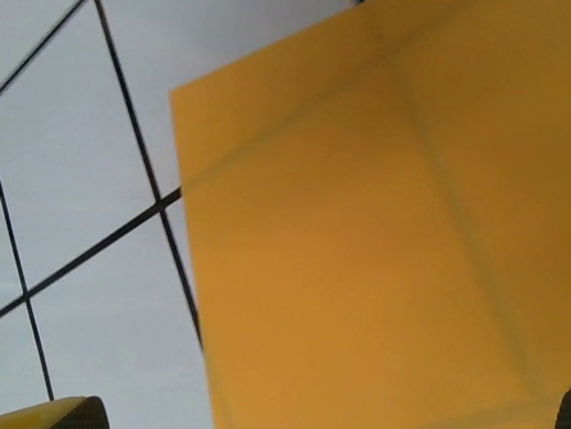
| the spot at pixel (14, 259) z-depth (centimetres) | 24.9 |
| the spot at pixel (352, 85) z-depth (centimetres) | 14.8 |
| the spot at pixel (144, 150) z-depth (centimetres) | 19.8 |
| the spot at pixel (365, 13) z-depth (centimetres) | 14.6 |
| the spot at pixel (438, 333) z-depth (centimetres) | 13.2 |
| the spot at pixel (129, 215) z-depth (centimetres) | 20.2 |
